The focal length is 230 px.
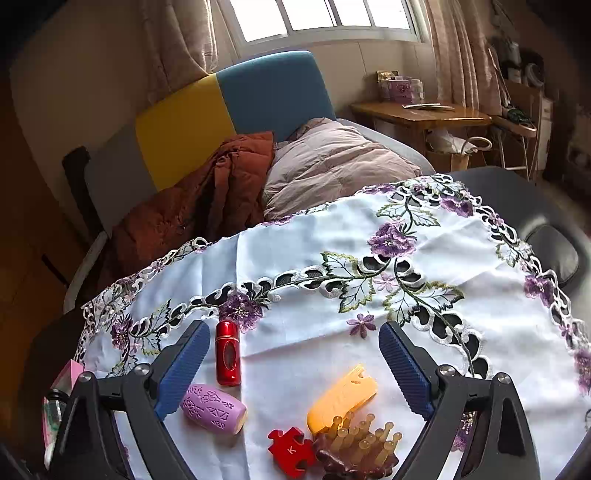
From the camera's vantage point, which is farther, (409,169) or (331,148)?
(331,148)

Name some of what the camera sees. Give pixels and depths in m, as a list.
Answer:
- yellow plastic block [342, 399]: 0.150 m

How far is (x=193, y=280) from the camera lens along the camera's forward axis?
1.066 ft

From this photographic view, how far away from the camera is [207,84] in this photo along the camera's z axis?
0.615m

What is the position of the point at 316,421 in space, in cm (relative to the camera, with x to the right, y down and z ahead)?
(1.7, 12.5, 14.1)

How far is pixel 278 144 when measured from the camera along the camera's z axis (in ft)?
2.383

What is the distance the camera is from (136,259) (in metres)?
0.523

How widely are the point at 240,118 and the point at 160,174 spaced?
372 mm

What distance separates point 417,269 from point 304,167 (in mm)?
360

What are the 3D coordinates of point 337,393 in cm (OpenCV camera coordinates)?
(3.4, 10.7, 15.5)

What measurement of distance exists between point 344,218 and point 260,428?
0.968ft

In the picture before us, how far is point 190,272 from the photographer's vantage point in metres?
0.340

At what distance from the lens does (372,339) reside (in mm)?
202

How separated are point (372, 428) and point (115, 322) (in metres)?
0.419

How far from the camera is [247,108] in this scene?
0.674 metres

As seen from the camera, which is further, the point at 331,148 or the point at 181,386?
the point at 331,148

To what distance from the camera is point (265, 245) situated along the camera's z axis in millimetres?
339
